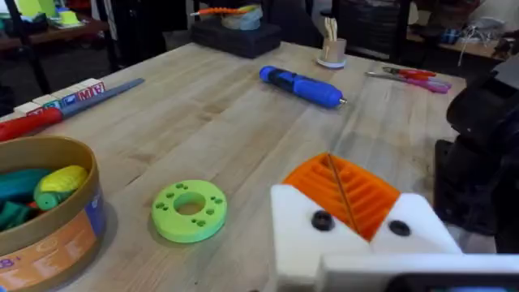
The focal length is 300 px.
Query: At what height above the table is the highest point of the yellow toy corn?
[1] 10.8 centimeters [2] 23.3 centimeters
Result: 1
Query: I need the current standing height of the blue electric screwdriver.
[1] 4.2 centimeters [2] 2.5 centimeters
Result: 1
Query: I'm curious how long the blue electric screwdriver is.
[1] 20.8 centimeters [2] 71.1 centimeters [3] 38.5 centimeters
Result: 1
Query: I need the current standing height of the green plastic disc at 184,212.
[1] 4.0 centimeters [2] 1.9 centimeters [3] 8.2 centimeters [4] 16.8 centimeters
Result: 2
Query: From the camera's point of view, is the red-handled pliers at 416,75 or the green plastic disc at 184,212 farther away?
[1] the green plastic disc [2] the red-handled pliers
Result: 2
